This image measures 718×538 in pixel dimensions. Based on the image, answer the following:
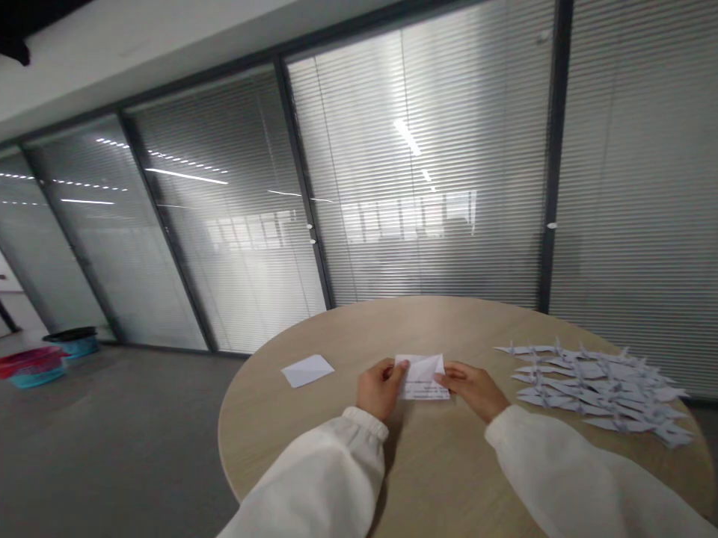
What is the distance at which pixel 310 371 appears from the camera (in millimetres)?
522

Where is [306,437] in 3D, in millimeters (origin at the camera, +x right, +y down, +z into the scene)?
(-62, 273, 296)

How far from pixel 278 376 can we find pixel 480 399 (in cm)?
39.6

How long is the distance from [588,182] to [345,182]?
3.348 feet

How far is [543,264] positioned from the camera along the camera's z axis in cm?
98.7

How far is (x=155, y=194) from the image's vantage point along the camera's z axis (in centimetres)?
172.8

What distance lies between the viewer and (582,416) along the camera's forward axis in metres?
0.321

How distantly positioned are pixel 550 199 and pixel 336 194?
0.972 m

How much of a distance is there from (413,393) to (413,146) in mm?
1230

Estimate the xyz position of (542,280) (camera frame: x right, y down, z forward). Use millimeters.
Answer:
(821, 68, 995)

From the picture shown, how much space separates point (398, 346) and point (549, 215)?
942 mm

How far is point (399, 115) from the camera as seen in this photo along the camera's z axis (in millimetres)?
1029

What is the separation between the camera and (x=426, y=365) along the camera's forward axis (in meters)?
0.392

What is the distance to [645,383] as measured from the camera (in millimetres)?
355

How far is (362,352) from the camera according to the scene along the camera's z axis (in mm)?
583

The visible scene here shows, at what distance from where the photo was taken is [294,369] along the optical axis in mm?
534

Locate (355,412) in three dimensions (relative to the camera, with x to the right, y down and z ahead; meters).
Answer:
(-0.003, 0.255, 0.318)

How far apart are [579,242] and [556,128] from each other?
0.577 m
